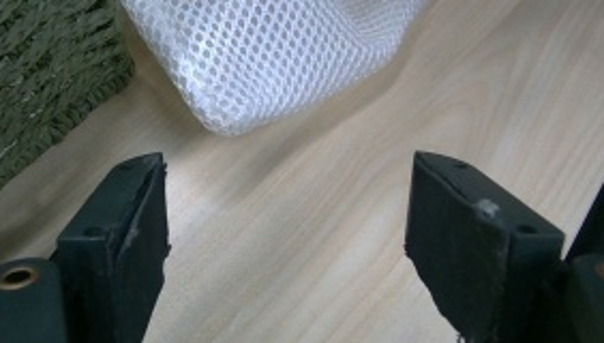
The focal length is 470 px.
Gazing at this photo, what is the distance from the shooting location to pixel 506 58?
0.228m

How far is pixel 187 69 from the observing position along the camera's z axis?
0.144 metres

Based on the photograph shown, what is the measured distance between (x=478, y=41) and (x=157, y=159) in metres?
0.189

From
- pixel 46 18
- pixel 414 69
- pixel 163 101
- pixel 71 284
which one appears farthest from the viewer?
pixel 414 69

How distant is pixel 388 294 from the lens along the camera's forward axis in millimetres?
165

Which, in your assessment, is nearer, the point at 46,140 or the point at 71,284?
the point at 71,284

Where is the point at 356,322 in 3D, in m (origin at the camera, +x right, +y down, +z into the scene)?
(0.018, 0.050, 0.159)

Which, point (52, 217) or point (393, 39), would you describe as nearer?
point (52, 217)

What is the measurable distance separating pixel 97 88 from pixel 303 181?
0.083 meters

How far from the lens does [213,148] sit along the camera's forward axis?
0.173 metres

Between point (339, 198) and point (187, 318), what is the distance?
0.069 m

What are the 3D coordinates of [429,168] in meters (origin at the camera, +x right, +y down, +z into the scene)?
(0.025, -0.001, 0.095)

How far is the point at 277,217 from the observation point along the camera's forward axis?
0.550 feet

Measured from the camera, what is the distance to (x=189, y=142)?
17.2 centimetres

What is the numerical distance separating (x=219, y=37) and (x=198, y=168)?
0.048 meters

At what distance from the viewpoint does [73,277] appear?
0.064 meters

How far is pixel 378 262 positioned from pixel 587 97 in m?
0.140

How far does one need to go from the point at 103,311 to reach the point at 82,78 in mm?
110

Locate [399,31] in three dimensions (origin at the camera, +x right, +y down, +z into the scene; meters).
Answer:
(0.042, -0.061, 0.205)

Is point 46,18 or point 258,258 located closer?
point 46,18

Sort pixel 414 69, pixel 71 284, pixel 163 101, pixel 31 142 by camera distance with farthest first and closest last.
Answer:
1. pixel 414 69
2. pixel 163 101
3. pixel 31 142
4. pixel 71 284

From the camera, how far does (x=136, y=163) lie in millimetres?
88

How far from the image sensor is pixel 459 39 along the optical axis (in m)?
0.226
